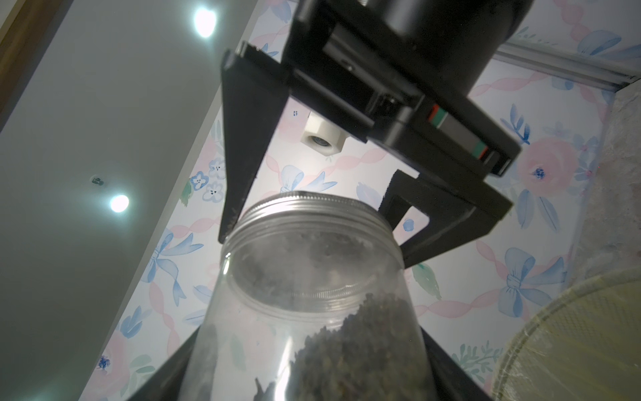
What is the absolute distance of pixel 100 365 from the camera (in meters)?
0.57

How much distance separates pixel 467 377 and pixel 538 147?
70.8 cm

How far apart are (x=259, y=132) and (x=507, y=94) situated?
749mm

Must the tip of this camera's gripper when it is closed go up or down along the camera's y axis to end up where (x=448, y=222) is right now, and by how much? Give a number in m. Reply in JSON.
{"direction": "up", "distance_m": 0.043}

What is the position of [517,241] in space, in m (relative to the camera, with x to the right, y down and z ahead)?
(0.471, 0.080, 0.521)

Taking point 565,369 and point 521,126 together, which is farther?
point 521,126

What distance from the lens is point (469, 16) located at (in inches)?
2.73

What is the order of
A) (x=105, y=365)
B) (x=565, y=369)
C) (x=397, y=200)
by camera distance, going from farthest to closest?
1. (x=105, y=365)
2. (x=565, y=369)
3. (x=397, y=200)

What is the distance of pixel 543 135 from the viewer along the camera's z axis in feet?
1.78

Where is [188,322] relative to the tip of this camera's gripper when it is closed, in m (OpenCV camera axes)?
(-0.327, 0.233, 0.477)

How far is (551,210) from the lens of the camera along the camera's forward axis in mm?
519

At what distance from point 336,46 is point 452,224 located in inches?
3.39

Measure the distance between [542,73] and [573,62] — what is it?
0.06 m

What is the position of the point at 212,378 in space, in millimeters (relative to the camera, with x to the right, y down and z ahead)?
(-28, 44, 61)

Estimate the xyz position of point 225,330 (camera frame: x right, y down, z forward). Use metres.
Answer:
(-0.027, 0.036, 0.068)

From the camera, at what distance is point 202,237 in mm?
606

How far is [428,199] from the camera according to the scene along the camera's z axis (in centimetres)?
12.0

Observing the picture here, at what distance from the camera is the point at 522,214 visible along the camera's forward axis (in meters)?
0.53

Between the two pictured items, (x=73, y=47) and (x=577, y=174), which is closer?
(x=577, y=174)

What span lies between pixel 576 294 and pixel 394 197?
0.625 feet

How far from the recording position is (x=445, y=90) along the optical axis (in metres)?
0.07

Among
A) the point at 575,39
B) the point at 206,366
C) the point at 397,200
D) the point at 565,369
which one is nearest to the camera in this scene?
the point at 206,366

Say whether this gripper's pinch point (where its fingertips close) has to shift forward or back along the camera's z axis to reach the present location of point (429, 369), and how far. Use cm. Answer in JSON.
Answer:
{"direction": "back", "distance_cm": 2.3}

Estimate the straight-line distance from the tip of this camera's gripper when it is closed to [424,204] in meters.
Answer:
0.08

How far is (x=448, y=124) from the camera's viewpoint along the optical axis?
0.08 metres

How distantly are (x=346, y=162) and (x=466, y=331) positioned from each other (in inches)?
18.27

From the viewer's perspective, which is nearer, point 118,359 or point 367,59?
point 367,59
